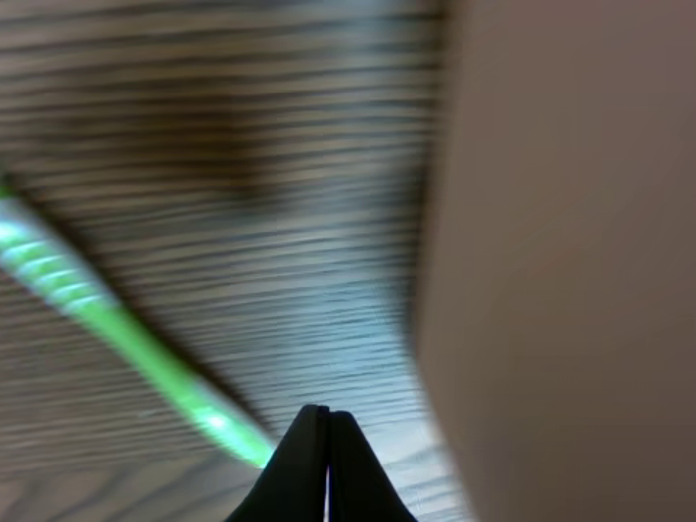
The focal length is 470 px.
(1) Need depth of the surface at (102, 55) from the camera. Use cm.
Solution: 10.6
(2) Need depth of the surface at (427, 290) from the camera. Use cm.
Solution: 14.2
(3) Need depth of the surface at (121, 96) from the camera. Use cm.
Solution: 11.0
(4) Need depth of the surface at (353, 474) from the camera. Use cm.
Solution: 6.5
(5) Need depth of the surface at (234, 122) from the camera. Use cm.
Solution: 11.6
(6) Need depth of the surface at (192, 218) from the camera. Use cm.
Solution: 12.5
